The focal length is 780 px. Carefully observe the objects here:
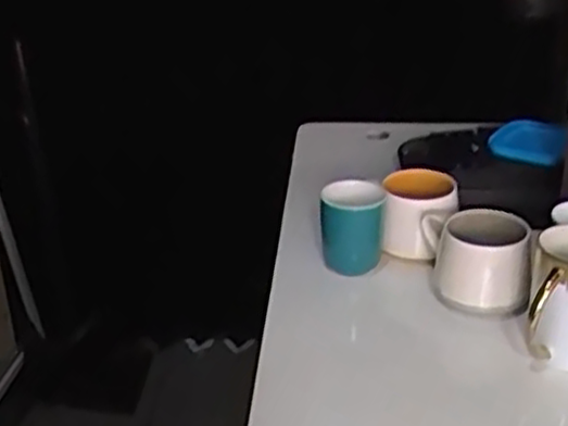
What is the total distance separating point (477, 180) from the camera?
921mm

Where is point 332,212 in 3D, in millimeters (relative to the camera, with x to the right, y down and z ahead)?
(48, -1, 770)

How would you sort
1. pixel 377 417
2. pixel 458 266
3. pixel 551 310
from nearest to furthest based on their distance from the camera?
pixel 551 310
pixel 458 266
pixel 377 417

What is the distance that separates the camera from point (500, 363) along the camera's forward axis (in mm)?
696

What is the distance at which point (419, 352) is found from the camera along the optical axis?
2.522 ft

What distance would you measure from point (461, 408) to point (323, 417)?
18.3 centimetres

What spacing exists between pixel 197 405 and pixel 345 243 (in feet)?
3.803

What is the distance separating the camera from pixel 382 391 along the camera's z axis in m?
0.817

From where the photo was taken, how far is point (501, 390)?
2.309 feet

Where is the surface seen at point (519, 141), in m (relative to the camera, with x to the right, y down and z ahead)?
(0.281, -0.085, 0.927)

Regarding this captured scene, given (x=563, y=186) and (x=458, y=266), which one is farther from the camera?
(x=563, y=186)

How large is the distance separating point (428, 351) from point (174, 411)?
1.192m

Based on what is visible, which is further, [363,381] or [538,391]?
[363,381]

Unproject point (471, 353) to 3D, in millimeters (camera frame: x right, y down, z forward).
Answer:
(173, 130, 717)

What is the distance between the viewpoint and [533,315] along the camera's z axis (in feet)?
2.062

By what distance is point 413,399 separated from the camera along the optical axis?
0.785 meters

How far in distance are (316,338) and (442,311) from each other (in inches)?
8.01

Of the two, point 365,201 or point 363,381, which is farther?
point 363,381

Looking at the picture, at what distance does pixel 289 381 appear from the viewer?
0.931 meters

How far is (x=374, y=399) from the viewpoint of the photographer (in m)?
0.827

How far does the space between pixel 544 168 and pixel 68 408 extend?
4.563ft

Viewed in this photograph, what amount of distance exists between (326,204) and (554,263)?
23.5cm

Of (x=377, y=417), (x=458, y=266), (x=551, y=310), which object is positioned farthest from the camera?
(x=377, y=417)
